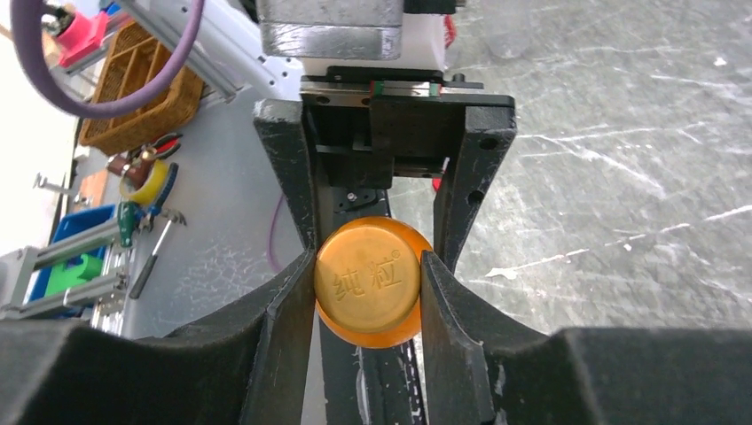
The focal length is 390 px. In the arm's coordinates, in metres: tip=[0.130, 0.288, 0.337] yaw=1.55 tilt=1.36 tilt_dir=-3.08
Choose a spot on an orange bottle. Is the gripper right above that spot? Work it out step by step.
Orange bottle: pixel (366, 274)
Spot straight below the gripper: (368, 258)
Offset right in the image ≈ 0.004 m
Offset up in the image ≈ -0.010 m
Image right, in the arm's axes = (cos(yaw), sin(yaw)) = (cos(1.55), sin(1.55)) = (0.021, 1.000)
Image up, in the arm's axes = (-sin(yaw), cos(yaw)) = (-1.000, 0.021)
Move = offset right × image right + offset up × image up = 0.004 × (0.021, 1.000) + (-0.010) × (-1.000, 0.021) = (0.010, 0.004) m
Target = tip + move = (0.130, 0.288) + (0.010, 0.004) = (0.140, 0.292) m
Distance to move = √(0.010² + 0.004²) = 0.011 m
Lined up (within 0.02 m)? 0.011 < 0.02, so yes
